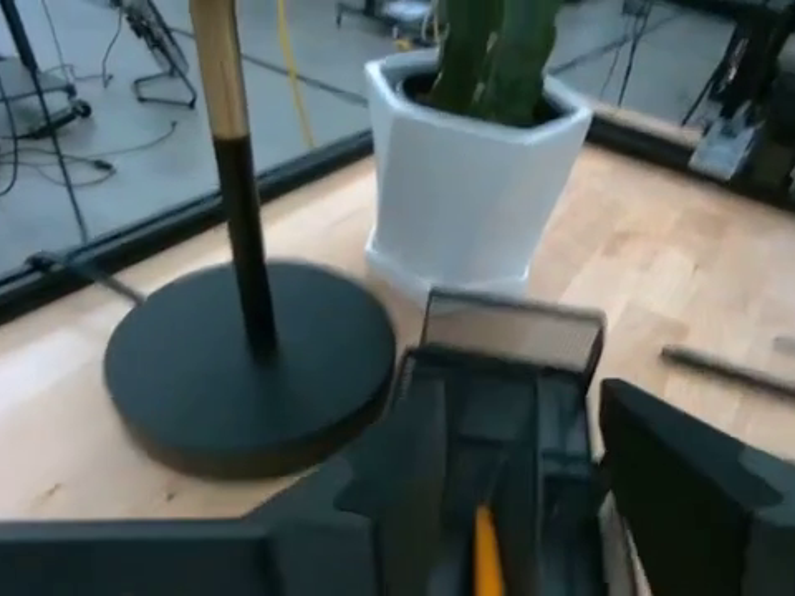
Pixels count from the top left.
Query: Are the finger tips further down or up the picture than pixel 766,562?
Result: The finger tips are further up in the picture.
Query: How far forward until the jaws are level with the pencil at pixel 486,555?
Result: The pencil at pixel 486,555: 2.5 in.
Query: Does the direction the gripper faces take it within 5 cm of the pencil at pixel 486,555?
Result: no
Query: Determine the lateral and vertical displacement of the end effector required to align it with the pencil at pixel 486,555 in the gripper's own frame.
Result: Move 0.2 in left and 4.2 in down.
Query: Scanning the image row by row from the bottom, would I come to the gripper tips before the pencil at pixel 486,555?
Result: No.
